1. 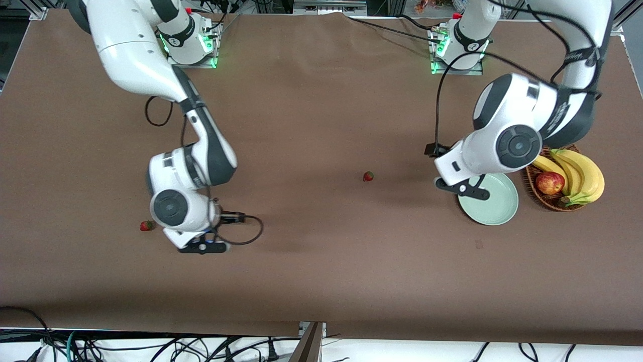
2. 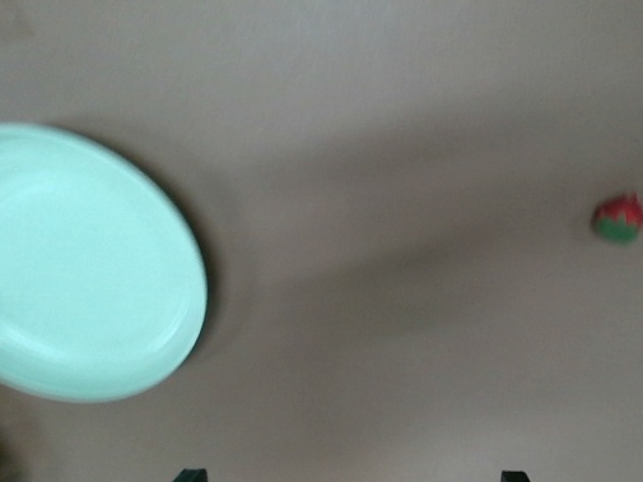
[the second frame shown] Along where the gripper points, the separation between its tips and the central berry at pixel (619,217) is 18.4 centimetres.
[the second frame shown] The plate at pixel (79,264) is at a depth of 35.0 centimetres.
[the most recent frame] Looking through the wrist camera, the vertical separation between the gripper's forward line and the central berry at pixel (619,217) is 9.9 centimetres up.
